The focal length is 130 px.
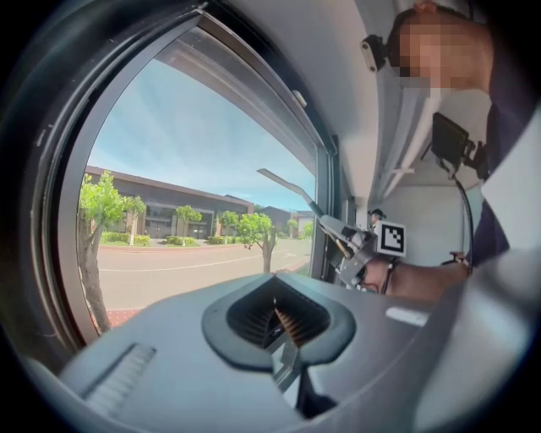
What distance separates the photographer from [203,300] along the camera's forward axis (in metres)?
0.06

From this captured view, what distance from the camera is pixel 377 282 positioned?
0.19 metres

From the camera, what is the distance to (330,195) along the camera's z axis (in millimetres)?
606

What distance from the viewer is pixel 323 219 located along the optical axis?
0.29 m

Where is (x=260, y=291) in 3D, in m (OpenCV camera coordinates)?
(-0.008, 0.056, 0.085)

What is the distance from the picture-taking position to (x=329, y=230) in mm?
285

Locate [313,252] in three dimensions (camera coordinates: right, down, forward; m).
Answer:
(0.207, 0.189, 0.605)

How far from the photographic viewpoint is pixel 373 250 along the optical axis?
208mm

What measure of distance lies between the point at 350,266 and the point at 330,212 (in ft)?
1.34

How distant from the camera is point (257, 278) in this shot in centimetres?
9.5

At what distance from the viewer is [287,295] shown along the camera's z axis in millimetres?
85

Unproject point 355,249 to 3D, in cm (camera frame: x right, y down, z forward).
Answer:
(17.2, 7.1, 23.1)

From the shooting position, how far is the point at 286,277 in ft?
0.31
